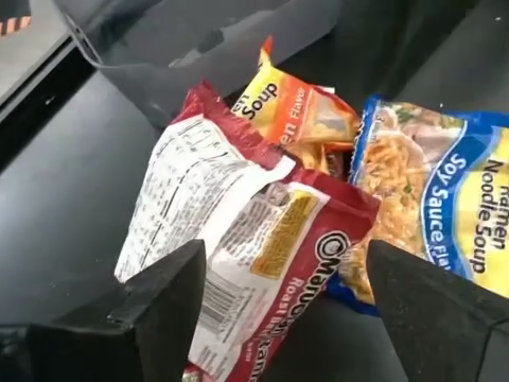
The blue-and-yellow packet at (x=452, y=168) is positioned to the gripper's right.
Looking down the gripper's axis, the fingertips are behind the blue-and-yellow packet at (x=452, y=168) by 98mm.
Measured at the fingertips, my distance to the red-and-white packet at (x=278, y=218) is 33mm.
